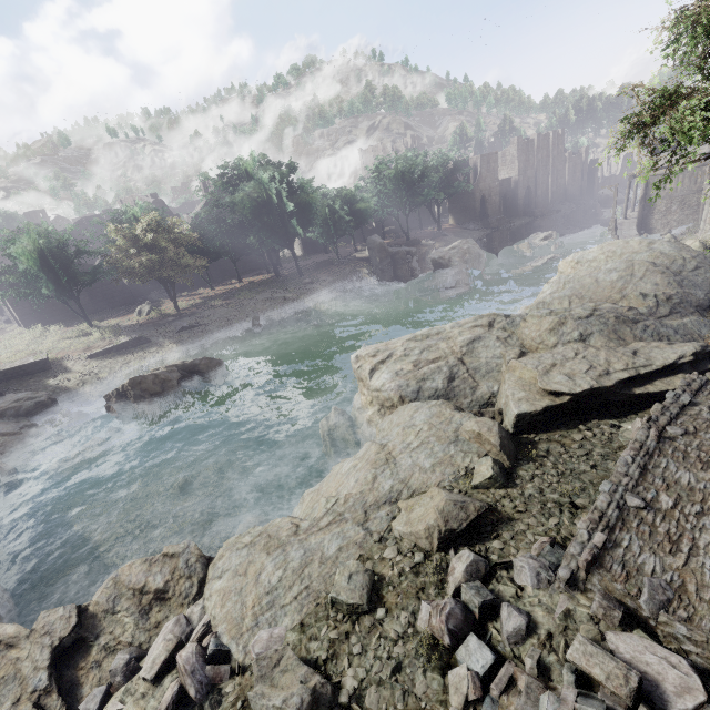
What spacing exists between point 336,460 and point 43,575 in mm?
9105

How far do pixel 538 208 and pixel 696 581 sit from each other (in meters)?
74.8

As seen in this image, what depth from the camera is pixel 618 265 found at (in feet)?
56.0

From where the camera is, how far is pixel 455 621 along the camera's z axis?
4883 mm

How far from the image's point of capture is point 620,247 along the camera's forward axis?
64.4 ft

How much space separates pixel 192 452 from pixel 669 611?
1500 cm

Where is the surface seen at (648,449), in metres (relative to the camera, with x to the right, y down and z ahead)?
(5.39, 1.74, 6.52)

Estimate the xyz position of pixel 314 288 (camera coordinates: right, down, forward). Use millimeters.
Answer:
(-4121, -6717, 36125)

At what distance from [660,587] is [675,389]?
6125mm

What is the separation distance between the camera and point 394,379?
1240 centimetres

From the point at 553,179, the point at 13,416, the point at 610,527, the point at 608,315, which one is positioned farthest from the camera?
the point at 553,179

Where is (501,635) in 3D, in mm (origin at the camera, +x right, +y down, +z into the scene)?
(1983, 3779, 4789)

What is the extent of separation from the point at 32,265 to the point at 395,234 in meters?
50.4

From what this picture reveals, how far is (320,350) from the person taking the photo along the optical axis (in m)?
24.2

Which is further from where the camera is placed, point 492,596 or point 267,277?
point 267,277

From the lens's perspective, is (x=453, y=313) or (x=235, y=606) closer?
(x=235, y=606)

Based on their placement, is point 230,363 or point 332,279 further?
point 332,279

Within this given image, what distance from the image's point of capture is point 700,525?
530 centimetres

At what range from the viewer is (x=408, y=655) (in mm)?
4926

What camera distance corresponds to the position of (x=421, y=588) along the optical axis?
578 centimetres

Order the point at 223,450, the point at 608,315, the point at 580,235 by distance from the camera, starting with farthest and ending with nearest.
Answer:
the point at 580,235, the point at 223,450, the point at 608,315

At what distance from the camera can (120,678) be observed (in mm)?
5941

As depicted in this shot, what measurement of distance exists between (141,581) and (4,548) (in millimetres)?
8431
